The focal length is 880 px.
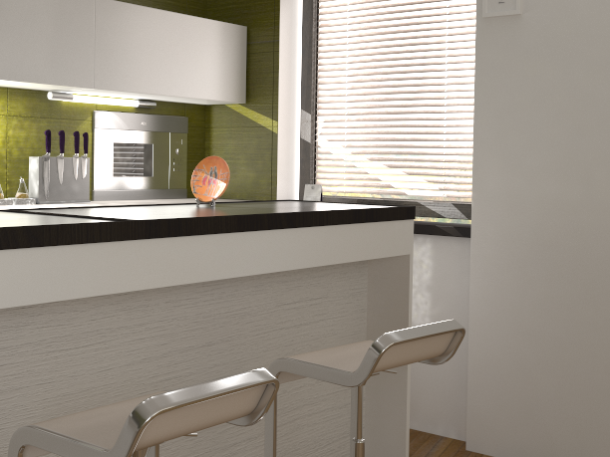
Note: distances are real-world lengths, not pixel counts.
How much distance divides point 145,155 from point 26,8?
120 centimetres

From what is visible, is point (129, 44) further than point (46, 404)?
Yes

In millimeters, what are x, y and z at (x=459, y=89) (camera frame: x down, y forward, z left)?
(-693, 4356, -769)

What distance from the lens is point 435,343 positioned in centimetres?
256

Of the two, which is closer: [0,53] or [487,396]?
[0,53]

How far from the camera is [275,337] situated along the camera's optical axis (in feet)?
10.7

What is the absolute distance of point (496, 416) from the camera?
3.99m

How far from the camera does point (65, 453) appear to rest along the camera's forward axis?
1.79 metres

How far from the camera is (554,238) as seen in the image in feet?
12.4

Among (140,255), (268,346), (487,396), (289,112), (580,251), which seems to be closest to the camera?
(140,255)

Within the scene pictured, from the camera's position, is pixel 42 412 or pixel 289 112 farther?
pixel 289 112

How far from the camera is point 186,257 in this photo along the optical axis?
8.55ft

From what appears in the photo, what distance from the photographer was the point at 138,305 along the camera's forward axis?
274cm

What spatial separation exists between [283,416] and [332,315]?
455 millimetres

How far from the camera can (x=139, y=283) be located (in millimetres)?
2469

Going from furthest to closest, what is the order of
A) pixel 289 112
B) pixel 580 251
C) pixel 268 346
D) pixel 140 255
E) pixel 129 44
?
pixel 289 112 → pixel 129 44 → pixel 580 251 → pixel 268 346 → pixel 140 255

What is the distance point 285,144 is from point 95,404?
2.52 m

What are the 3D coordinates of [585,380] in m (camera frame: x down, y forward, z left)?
(0.64, 3.72, -1.17)

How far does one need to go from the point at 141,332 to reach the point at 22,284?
639 millimetres

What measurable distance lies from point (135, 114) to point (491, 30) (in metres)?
1.96

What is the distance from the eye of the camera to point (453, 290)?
4217mm

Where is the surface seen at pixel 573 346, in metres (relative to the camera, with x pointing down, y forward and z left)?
(0.50, 3.75, -1.13)

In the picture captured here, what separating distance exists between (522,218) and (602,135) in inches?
19.5
